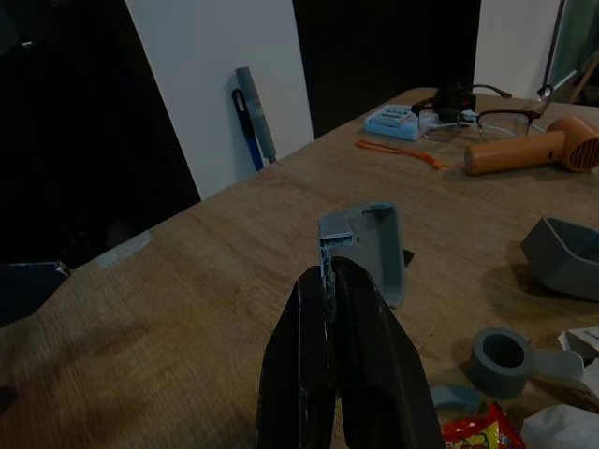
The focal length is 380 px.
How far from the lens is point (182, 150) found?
72.9cm

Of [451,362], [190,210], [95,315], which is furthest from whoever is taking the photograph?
[190,210]

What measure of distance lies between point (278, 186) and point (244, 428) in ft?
0.937

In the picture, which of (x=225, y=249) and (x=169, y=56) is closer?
(x=225, y=249)

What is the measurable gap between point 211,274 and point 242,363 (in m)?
0.105

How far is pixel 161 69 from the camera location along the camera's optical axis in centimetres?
65.2

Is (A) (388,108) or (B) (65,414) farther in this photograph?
(A) (388,108)

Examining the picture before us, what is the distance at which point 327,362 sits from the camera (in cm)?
6.9

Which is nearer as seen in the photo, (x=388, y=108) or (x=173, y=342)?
(x=173, y=342)

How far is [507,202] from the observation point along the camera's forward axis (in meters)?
0.347

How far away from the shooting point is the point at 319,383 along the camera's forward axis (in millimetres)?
65

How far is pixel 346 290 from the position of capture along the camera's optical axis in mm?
87

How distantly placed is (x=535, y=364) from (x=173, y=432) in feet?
0.655

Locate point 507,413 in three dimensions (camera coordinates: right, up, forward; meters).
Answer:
(0.105, -0.099, 0.189)

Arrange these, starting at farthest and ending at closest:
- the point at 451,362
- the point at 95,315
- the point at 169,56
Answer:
the point at 169,56 > the point at 95,315 > the point at 451,362

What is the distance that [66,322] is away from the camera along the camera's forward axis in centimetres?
32.0

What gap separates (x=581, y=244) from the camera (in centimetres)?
25.0

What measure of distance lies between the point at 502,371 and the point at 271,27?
0.752 m

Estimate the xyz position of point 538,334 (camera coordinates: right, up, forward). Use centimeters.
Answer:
(14.6, -7.1, 22.9)

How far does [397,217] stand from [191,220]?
0.327 metres

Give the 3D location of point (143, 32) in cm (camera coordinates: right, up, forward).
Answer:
(-25.1, 30.1, 61.3)

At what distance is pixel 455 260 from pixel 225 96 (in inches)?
23.26

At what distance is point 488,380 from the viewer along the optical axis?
192 millimetres
